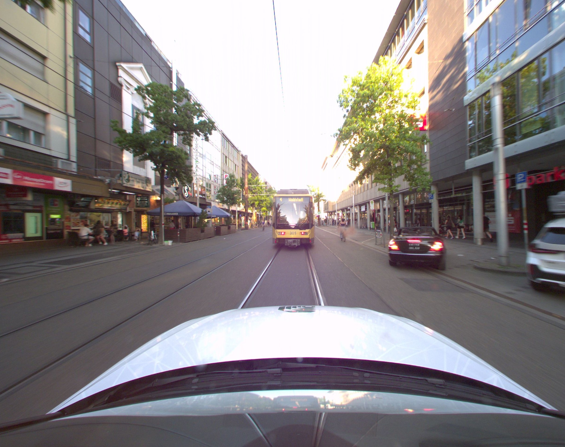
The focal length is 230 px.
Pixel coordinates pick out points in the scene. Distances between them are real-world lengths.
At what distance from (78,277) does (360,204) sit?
1345 inches

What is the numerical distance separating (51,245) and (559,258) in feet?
65.6

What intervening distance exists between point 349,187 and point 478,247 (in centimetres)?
3115

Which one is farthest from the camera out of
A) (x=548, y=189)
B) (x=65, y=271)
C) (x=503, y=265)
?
(x=548, y=189)

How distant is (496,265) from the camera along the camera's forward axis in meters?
6.59

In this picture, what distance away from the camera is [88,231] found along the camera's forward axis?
14.0 m

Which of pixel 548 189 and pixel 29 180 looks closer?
pixel 29 180

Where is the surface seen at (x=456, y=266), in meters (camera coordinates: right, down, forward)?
(5.81, 1.42, 7.26)

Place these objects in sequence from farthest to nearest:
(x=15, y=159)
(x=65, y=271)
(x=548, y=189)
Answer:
(x=548, y=189) → (x=15, y=159) → (x=65, y=271)

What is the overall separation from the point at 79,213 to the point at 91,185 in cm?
354

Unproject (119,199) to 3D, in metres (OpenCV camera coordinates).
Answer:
(-12.10, -1.81, 17.52)

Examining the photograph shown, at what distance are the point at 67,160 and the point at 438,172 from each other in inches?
906

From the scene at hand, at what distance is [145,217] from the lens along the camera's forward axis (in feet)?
68.0

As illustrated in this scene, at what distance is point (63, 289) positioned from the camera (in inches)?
224

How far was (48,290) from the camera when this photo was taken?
5.57 meters

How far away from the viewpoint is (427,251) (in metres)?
6.53

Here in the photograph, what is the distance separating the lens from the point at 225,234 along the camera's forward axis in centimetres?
2629

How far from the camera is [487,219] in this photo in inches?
496

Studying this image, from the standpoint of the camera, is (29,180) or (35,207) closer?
(29,180)

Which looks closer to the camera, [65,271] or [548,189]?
[65,271]

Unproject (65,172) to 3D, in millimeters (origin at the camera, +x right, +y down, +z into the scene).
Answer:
(-11858, -2794, 13034)

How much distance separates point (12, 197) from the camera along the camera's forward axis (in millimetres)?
10430

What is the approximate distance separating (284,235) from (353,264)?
4292 millimetres
